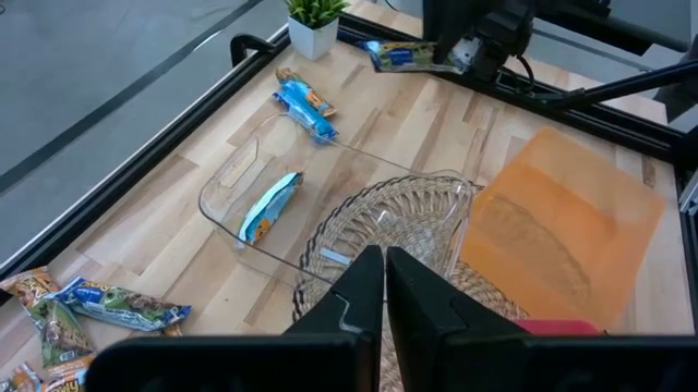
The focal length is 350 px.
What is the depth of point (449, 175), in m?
0.534
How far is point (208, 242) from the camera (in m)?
0.432
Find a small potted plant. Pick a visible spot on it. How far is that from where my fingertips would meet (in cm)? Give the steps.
Where the fingertips would meet: pixel (384, 261), depth ≈ 11.0 cm
Small potted plant: pixel (307, 17), depth ≈ 59.5 cm
Forward = object depth - fingertip depth = 59.5 - 11.0 = 48.5 cm
Right of the fingertips ≈ -8.6 cm
Down from the fingertips ≈ -32.7 cm
Straight-line distance = sqrt(forward^2 + right^2 + down^2) = sqrt(48.5^2 + (-8.6)^2 + (-32.7)^2) = 59.1 cm
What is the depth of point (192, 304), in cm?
38.7
